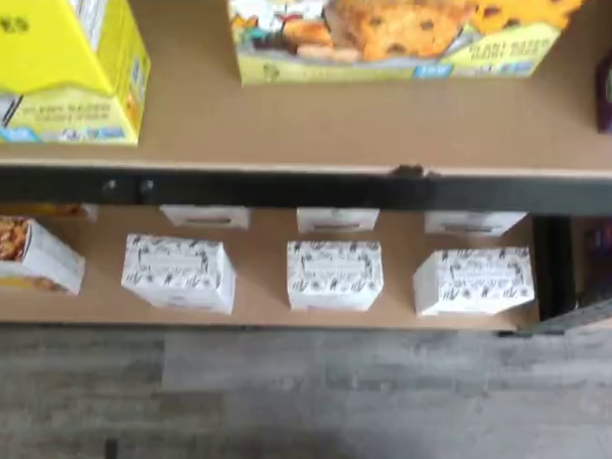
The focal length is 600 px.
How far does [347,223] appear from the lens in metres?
0.97

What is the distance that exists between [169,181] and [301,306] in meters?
0.60

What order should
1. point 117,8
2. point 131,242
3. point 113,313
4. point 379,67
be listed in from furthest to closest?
point 113,313 → point 131,242 → point 379,67 → point 117,8

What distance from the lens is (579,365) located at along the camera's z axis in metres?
0.99

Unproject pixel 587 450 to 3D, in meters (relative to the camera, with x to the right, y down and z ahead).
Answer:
(0.445, 0.349, 0.954)

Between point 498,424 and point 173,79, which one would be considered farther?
point 498,424

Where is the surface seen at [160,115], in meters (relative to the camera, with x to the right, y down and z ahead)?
(-0.076, -0.060, 0.322)

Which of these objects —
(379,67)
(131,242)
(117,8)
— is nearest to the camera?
(117,8)

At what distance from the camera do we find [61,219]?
1.01m

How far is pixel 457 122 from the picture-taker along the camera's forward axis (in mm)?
320

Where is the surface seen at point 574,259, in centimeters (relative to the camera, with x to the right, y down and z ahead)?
(38.9, 4.3, 87.9)

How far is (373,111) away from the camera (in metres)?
0.32

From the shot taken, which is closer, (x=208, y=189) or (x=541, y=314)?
(x=208, y=189)

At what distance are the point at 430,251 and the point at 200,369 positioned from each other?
0.42m

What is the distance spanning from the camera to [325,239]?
3.322ft

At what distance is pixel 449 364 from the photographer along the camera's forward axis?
99.3 cm

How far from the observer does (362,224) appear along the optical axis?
3.205ft

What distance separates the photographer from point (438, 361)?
99.4 cm

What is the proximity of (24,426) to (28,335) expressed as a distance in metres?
0.14

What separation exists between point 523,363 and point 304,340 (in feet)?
1.19

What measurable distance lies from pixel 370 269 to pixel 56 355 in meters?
0.56

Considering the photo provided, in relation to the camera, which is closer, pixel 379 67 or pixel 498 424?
pixel 379 67
